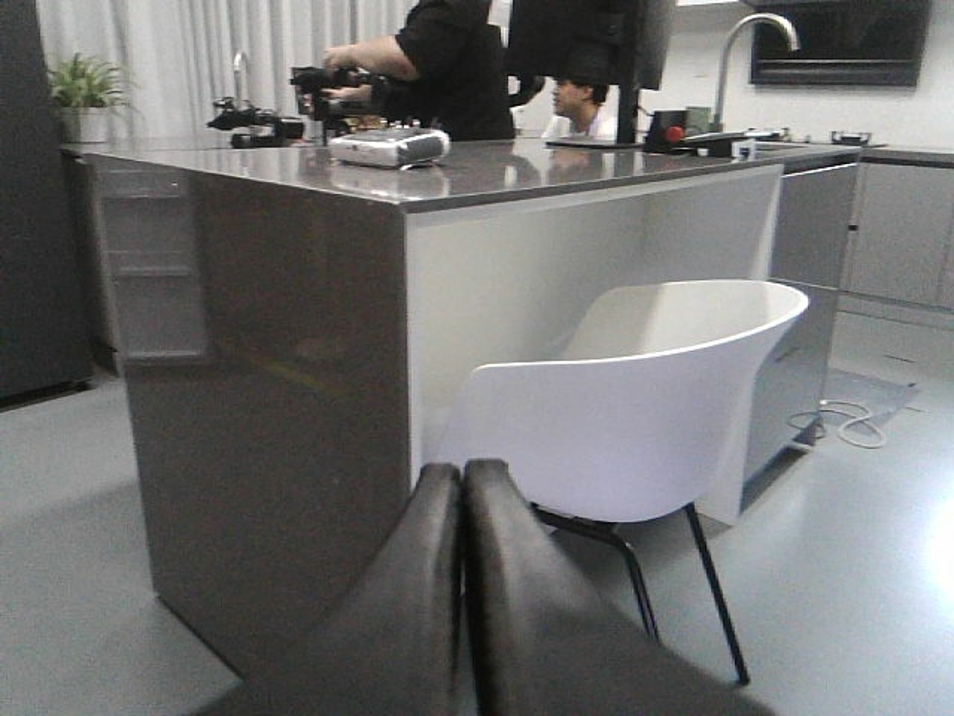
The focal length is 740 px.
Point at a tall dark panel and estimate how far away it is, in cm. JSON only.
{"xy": [30, 196], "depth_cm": 237.3}
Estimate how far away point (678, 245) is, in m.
1.865
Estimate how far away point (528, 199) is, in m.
0.919
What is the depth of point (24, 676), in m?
1.347
